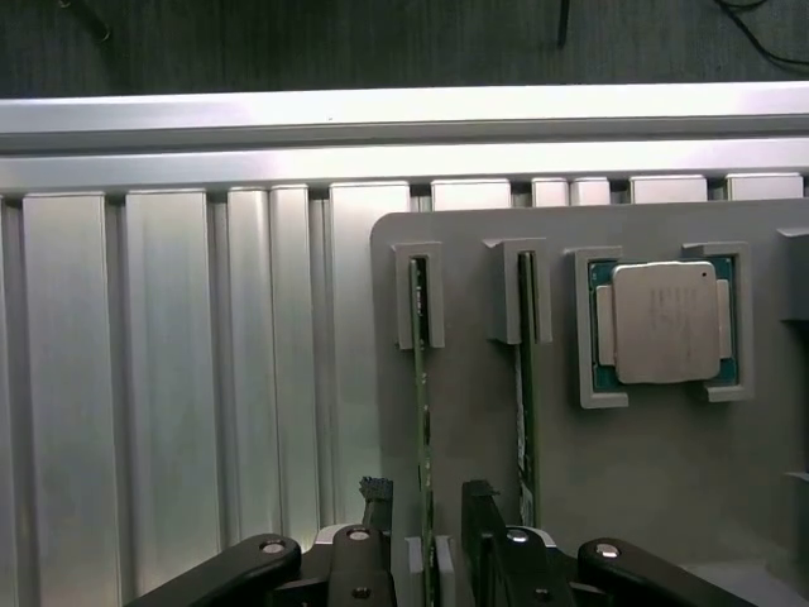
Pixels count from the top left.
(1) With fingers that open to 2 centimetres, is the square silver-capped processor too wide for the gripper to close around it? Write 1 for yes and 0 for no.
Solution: 1
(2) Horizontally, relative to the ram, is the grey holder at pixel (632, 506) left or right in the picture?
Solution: Right.
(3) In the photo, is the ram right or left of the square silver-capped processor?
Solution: Left.
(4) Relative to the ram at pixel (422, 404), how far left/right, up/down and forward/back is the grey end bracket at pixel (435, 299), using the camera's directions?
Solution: Right by 0.4 centimetres, up by 3.6 centimetres and back by 0.5 centimetres.
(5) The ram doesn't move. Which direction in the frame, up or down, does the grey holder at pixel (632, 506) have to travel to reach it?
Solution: Up.
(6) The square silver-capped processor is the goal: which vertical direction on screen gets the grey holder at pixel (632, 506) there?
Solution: Up.
